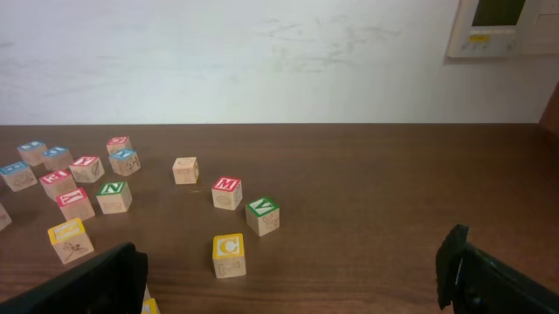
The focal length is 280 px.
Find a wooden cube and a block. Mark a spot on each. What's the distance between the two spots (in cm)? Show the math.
Wooden cube: pixel (230, 266), depth ≈ 28.2 cm
Block: pixel (228, 188), depth ≈ 36.8 cm
Gap in the image plane ≈ 7.0 cm
Depth gap = 36.8 - 28.2 = 8.6 cm
Total distance = √(gap in the image plane² + depth gap²) = √(7.0² + 8.6²) = 11.1 cm
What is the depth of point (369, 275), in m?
0.287
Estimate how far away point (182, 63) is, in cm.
56.5
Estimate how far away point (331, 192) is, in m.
0.412
